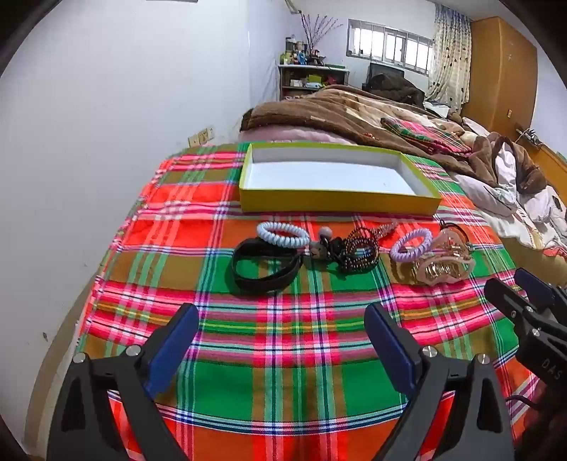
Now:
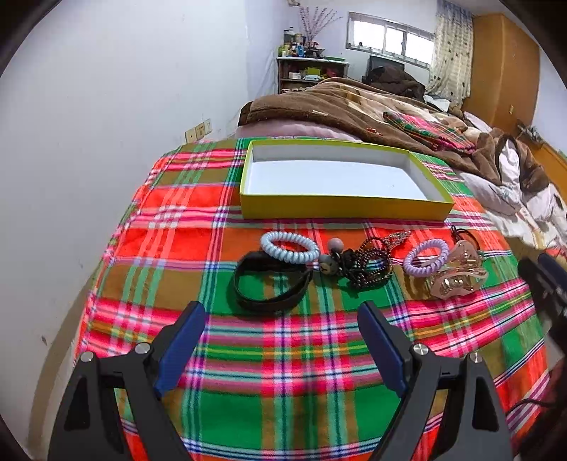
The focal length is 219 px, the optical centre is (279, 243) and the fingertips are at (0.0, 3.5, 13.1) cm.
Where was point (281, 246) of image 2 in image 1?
[275, 233]
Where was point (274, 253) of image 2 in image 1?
[268, 238]
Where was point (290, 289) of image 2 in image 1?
[282, 270]
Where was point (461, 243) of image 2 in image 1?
[445, 231]
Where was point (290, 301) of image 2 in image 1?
[282, 282]
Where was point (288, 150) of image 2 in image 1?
[286, 152]
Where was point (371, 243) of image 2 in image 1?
[359, 233]
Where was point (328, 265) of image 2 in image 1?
[317, 250]
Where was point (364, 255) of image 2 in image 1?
[352, 242]
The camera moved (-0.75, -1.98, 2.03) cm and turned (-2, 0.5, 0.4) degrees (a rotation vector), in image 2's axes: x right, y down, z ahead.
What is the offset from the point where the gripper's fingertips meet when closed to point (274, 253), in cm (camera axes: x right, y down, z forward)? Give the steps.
In image 1: (268, 238)
Lens distortion: small
Corrected for the turn = (268, 238) rotated by (2, -0.5, -0.4) degrees = (266, 230)
Shift in y = 230 - 253 = -23 px
Pixels from centre = 230 - 243 = -13 px
Depth = (focal length * move down - pixels from centre * move ahead) / shift = (219 * (-1.98) - (-13) * 2.03) / (-23) = (-433.62 - (-26.39)) / (-23) = -407.23 / (-23) = 17.7 cm
Right of the camera = (x - centre x) * depth / focal length = (274 - 279) * 17.7 / 219 = -0.4 cm
Down from the camera = (y - centre y) * depth / focal length = (253 - 243) * 17.7 / 219 = 0.8 cm
Offset = (right, down, depth) - fingertips = (-0.4, 0.8, 17.7) - (0.0, 3.5, 13.1) = (-0.4, -2.7, 4.6) cm
Between the fingers? no
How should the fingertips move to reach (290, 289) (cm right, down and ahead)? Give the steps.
In image 1: (282, 270)
Lens distortion: small
Corrected for the turn = (282, 270) rotated by (2, -0.5, -0.4) degrees = (280, 262)
Shift in y = 262 - 289 = -27 px
Pixels from centre = 262 - 243 = 19 px
Depth = (focal length * move down - pixels from centre * move ahead) / shift = (219 * (-1.98) - 19 * 2.03) / (-27) = (-433.62 - 38.57) / (-27) = -472.19 / (-27) = 17.5 cm
Right of the camera = (x - centre x) * depth / focal length = (290 - 279) * 17.5 / 219 = 0.9 cm
Down from the camera = (y - centre y) * depth / focal length = (289 - 243) * 17.5 / 219 = 3.7 cm
Offset = (right, down, depth) - fingertips = (0.9, 3.7, 17.5) - (0.0, 3.5, 13.1) = (0.9, 0.2, 4.4) cm
Between the fingers? no
